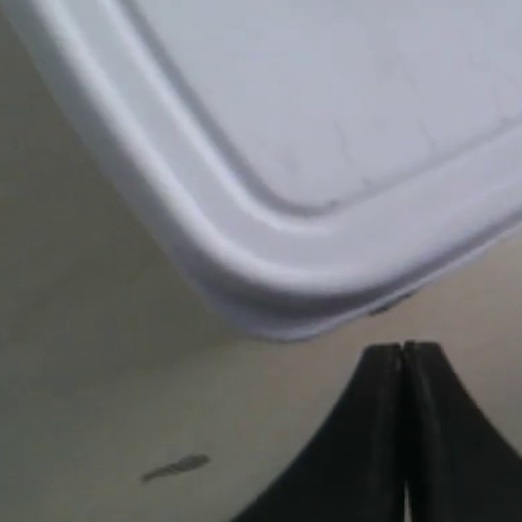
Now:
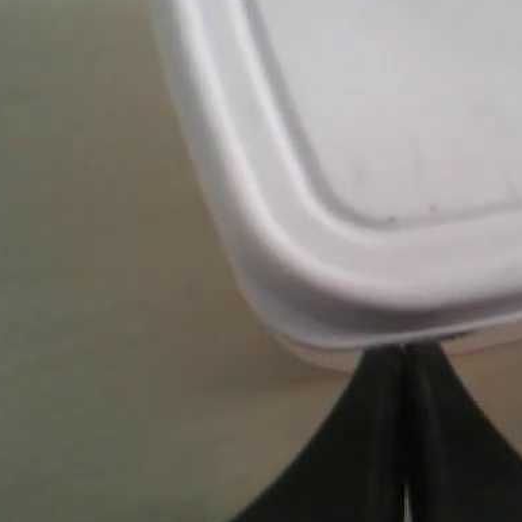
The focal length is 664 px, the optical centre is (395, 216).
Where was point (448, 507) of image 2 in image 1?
on the gripper
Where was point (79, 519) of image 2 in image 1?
out of view
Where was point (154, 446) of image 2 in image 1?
out of view
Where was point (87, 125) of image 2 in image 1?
out of view
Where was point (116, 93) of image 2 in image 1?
out of view
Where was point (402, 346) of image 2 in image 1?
on the gripper
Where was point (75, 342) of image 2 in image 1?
out of view
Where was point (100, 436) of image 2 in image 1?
out of view
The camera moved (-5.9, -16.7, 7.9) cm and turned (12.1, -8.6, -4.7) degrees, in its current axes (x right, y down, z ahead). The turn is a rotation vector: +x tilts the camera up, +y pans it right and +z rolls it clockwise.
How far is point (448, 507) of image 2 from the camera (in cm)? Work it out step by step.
Match in image 1: it moves with the camera, so can't triangulate
Estimated depth ≈ 6.8 cm
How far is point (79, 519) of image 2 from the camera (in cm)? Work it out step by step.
Match in image 1: out of view, so can't triangulate
Estimated depth ≈ 12.7 cm
